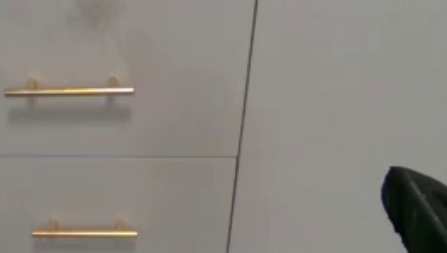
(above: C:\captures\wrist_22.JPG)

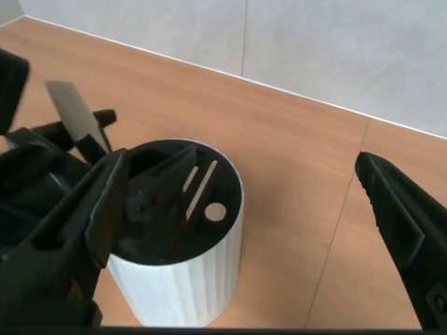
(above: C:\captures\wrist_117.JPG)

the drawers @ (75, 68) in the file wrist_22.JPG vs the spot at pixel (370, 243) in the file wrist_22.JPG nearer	The drawers @ (75, 68) in the file wrist_22.JPG
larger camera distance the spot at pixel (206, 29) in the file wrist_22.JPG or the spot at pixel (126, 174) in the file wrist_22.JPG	The spot at pixel (126, 174) in the file wrist_22.JPG
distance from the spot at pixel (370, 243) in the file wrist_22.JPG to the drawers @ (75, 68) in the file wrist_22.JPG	54.3 cm
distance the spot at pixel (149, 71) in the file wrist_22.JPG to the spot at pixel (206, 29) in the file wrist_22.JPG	8.6 cm
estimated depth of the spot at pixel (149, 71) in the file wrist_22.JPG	68.9 cm
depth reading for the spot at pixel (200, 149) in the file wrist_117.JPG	33.8 cm
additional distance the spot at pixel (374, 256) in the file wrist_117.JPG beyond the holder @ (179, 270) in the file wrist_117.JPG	18.5 cm
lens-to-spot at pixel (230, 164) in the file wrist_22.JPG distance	78.7 cm
